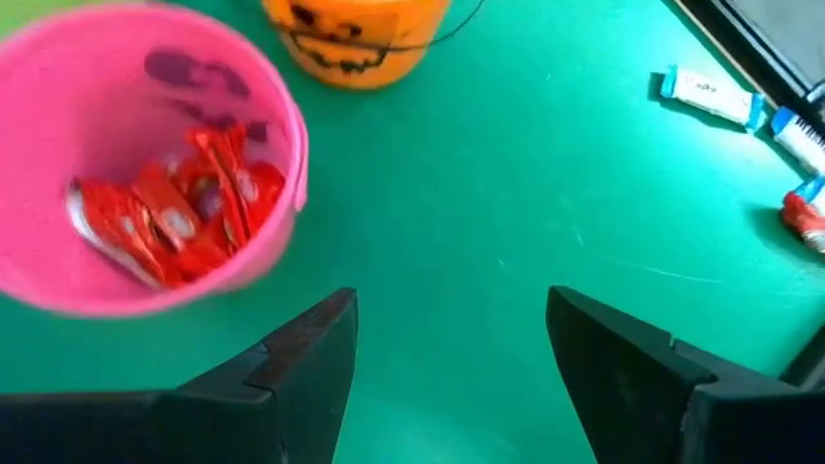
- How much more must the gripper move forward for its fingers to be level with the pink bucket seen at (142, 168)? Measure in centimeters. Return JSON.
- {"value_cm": 16.5}
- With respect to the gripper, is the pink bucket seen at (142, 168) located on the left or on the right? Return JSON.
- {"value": "left"}
